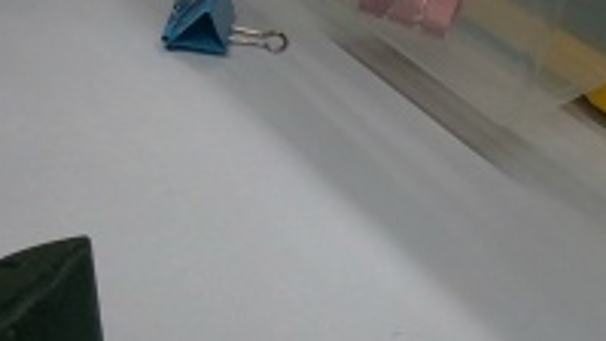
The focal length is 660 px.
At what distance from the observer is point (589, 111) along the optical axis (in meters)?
0.316

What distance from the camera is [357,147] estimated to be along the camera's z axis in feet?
0.883

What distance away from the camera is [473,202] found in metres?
0.251

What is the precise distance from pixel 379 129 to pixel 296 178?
0.051 metres

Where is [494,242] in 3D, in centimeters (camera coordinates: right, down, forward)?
(7.0, 2.6, 23.5)

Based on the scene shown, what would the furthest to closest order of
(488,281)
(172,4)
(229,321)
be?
(172,4), (488,281), (229,321)

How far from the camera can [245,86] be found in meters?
0.295

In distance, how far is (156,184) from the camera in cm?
23.9

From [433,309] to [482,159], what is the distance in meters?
0.089

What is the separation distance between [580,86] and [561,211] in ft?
0.167

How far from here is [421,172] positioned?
0.262 meters

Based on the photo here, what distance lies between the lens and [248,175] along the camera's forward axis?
24.9cm

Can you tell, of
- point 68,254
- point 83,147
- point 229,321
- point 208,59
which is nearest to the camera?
point 68,254

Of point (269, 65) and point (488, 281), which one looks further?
point (269, 65)

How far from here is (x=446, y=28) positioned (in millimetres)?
262

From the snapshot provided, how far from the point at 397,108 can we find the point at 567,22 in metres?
0.088

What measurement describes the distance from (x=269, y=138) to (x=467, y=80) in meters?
0.082

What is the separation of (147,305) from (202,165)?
6.7 centimetres

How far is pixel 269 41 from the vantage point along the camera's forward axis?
12.89 inches

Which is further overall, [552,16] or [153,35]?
[153,35]

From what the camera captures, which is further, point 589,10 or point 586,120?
point 586,120

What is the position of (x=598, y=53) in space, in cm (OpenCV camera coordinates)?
(11.5, -4.6, 25.3)

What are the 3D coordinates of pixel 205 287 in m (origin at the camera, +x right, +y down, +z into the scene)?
(-0.029, 0.036, 0.204)
